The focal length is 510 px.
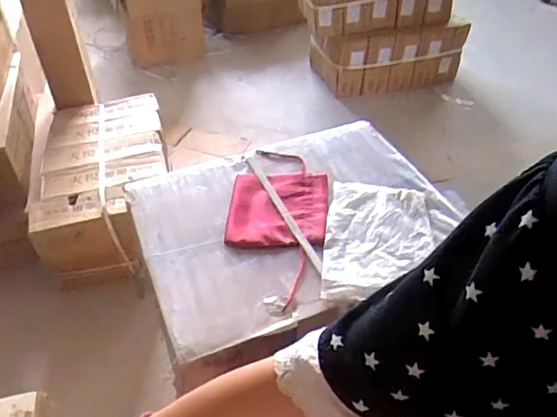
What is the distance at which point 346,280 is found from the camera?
684 mm

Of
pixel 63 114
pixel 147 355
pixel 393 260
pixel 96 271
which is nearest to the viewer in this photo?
pixel 393 260

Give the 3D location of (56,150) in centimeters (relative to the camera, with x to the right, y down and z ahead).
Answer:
(-79.9, -20.7, 181.8)

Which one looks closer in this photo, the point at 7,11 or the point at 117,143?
the point at 117,143

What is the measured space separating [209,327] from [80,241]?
3.667ft

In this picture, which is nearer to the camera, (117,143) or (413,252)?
(413,252)

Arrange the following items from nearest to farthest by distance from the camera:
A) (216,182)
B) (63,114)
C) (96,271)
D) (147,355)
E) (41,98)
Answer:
(216,182) → (147,355) → (96,271) → (63,114) → (41,98)

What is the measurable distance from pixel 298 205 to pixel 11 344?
122.8 cm

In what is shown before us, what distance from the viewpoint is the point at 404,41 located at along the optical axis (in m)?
2.326

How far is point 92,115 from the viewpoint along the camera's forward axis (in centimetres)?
200.6

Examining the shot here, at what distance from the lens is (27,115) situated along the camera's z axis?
187.9 centimetres

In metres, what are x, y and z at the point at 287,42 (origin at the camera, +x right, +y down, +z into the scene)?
(0.039, -0.761, 2.313)

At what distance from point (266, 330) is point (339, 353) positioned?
0.334 meters

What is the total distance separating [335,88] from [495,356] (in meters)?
2.427

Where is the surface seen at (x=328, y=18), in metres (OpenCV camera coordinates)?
(0.224, -0.851, 2.267)

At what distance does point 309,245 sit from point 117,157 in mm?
1229

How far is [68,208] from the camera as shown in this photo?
1.620 meters

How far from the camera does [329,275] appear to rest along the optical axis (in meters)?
0.688

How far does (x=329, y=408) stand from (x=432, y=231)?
18.52 inches

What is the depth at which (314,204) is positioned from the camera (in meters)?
0.804

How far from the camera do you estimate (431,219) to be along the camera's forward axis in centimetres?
75.4

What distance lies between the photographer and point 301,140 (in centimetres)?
93.5
